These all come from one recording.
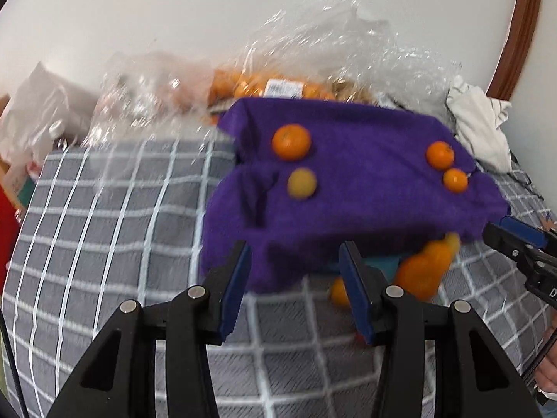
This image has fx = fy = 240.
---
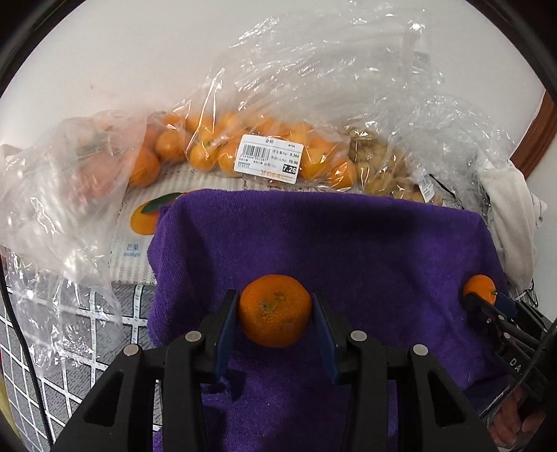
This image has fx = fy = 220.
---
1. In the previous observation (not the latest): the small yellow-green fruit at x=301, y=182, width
About 27 millimeters
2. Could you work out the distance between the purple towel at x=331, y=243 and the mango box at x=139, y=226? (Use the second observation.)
About 160 millimeters
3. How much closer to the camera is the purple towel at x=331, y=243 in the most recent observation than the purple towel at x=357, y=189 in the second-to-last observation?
86 millimeters
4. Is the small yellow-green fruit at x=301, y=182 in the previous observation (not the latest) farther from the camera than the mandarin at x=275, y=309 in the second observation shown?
Yep
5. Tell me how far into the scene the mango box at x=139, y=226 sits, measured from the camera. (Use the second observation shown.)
About 158 millimeters
